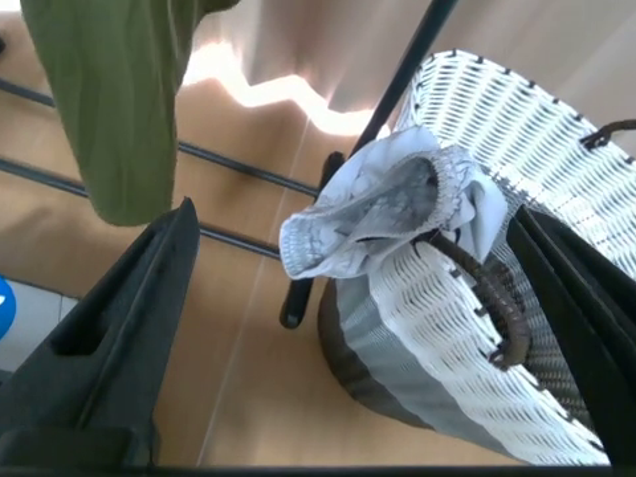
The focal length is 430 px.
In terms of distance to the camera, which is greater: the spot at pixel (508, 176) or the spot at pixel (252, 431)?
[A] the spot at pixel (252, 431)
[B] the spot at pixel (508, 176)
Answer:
[A]
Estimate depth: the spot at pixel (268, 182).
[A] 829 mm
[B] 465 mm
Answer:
[A]
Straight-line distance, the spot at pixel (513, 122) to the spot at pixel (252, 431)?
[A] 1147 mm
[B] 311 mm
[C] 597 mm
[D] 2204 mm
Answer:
[C]
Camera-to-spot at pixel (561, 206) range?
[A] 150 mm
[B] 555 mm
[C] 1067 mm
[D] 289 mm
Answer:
[B]
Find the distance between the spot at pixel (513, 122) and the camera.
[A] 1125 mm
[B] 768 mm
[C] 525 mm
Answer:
[C]
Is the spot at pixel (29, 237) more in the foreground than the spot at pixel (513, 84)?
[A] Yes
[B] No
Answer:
[B]
